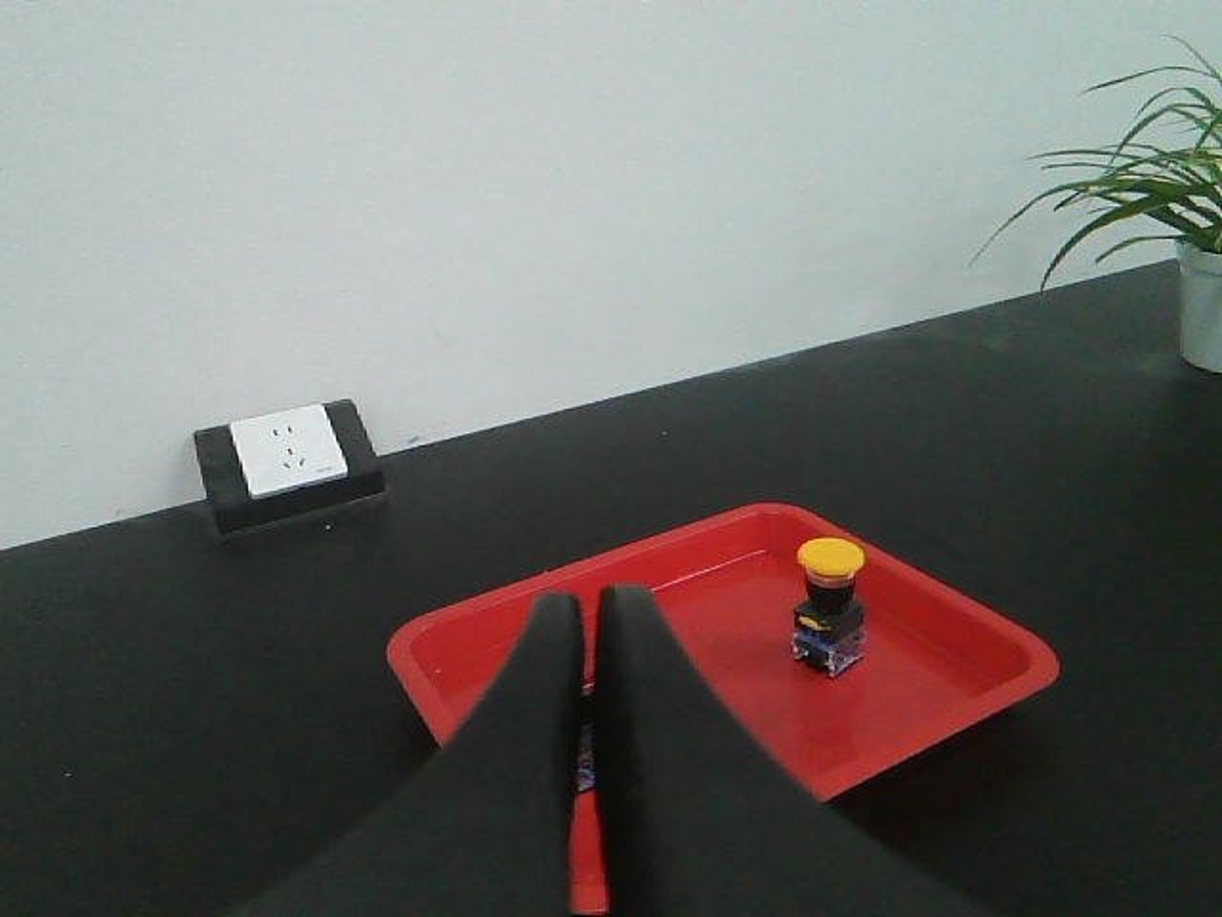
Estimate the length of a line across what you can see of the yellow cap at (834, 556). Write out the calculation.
Actual size ≈ 3.9 cm
Edge pixels: (797, 556), (863, 556)
Size in the image = 863 − 797 = 66 px
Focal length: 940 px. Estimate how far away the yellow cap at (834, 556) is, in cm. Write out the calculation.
Distance from the camera = focal length × actual size / size in the image = 940 × 3.9 / 66 = 55.5 cm
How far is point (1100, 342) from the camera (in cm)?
114.5
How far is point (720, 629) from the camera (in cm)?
63.1
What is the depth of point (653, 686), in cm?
9.1
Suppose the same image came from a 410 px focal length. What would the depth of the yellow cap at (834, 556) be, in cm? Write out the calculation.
Distance from the camera = focal length × actual size / size in the image = 410 × 3.9 / 66 = 24.2 cm
